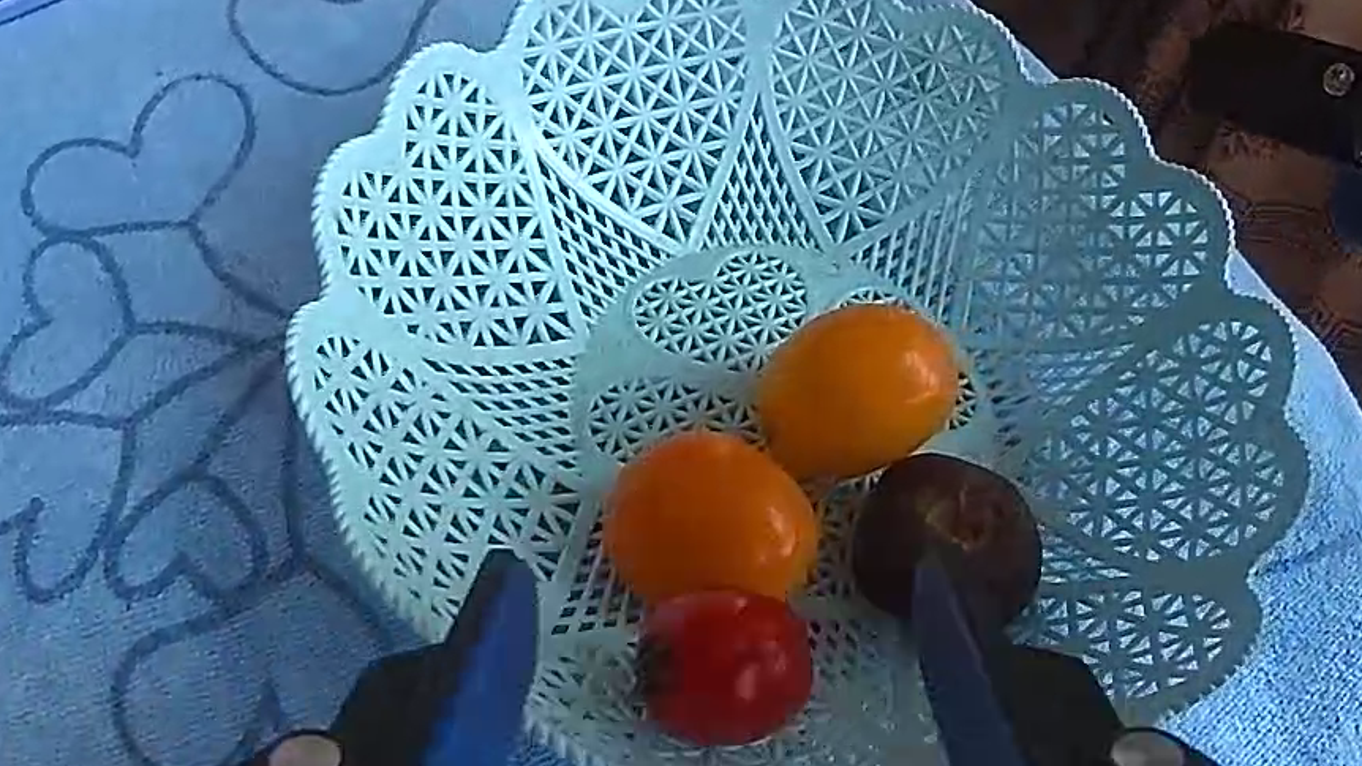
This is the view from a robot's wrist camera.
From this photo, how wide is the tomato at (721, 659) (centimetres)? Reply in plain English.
My estimate is 2.8 centimetres.
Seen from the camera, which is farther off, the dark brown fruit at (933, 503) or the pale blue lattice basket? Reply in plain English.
The pale blue lattice basket is the more distant one.
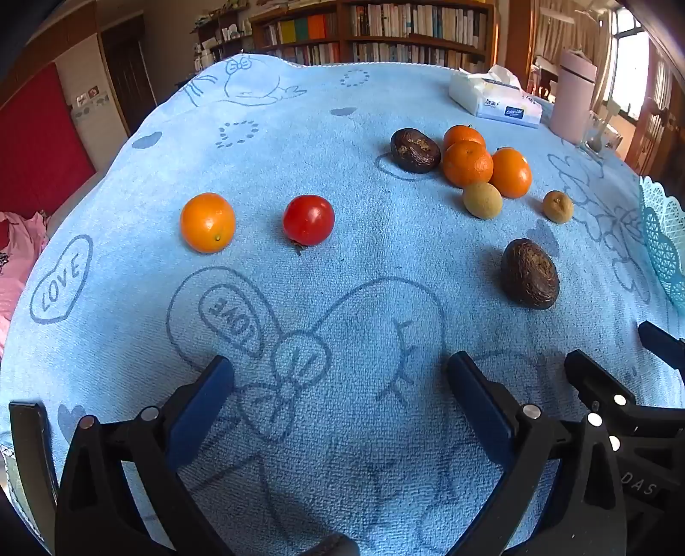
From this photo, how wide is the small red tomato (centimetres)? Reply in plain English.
My estimate is 2.7 centimetres.
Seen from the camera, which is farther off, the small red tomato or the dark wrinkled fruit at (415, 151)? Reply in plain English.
The dark wrinkled fruit is the more distant one.
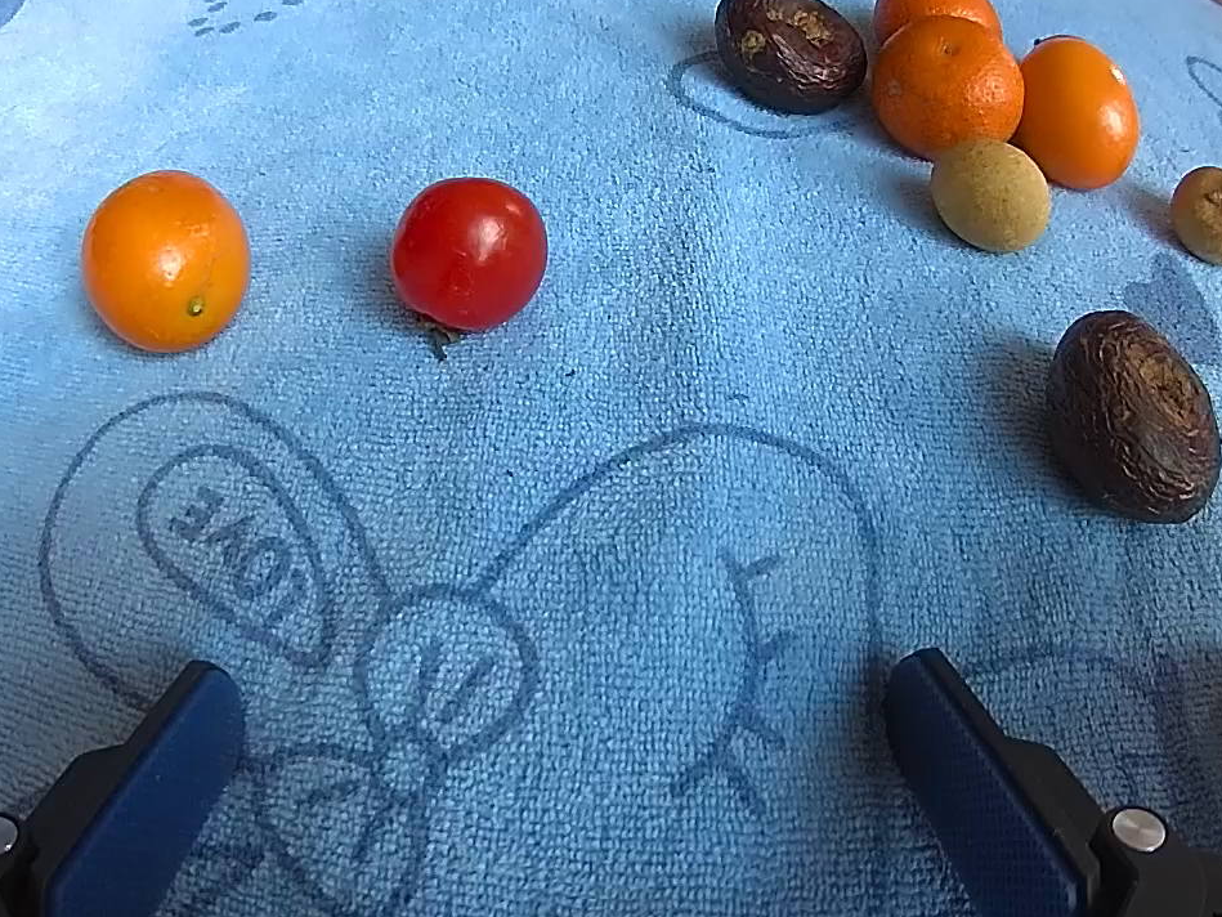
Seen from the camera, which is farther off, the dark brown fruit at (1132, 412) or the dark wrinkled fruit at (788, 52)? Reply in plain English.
The dark wrinkled fruit is the more distant one.
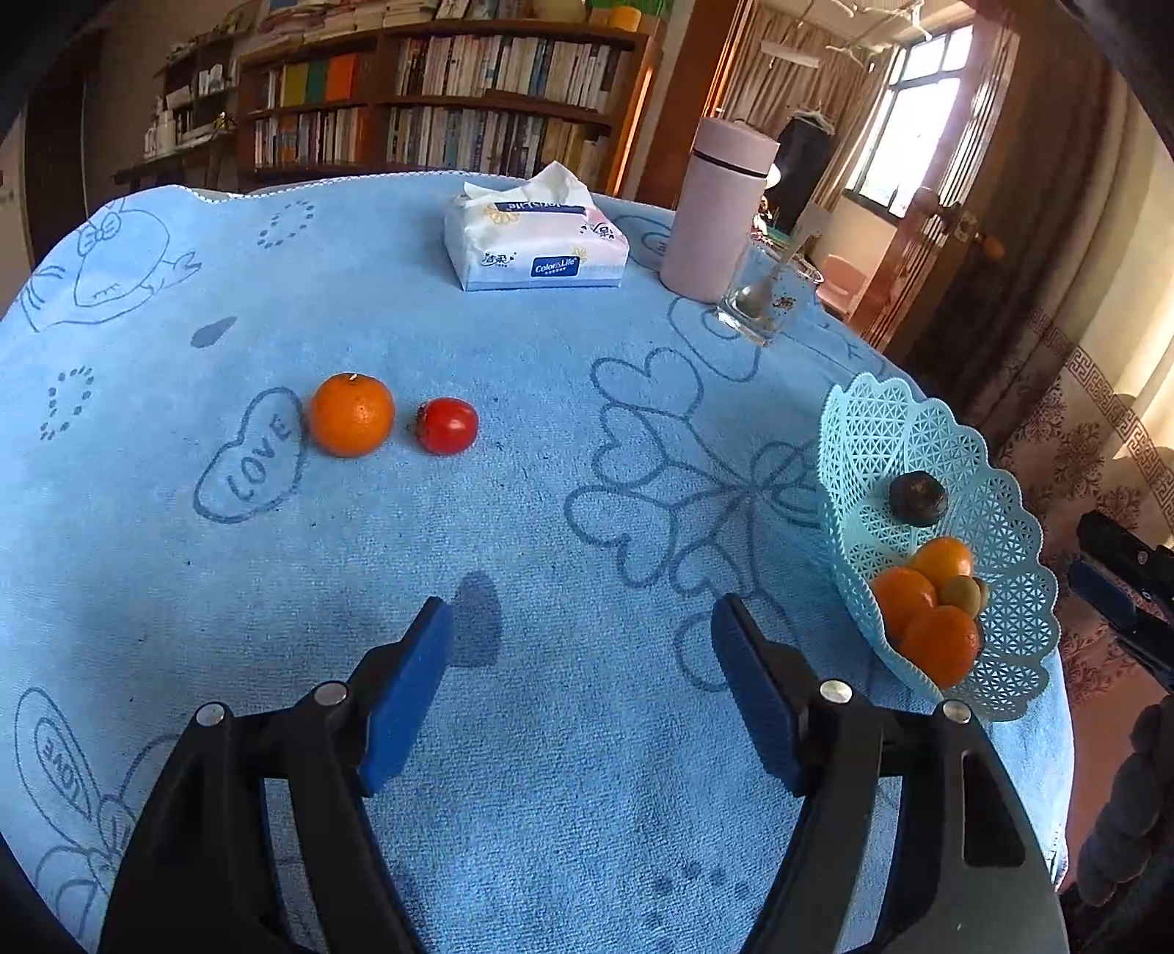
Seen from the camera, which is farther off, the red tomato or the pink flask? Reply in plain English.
The pink flask is the more distant one.
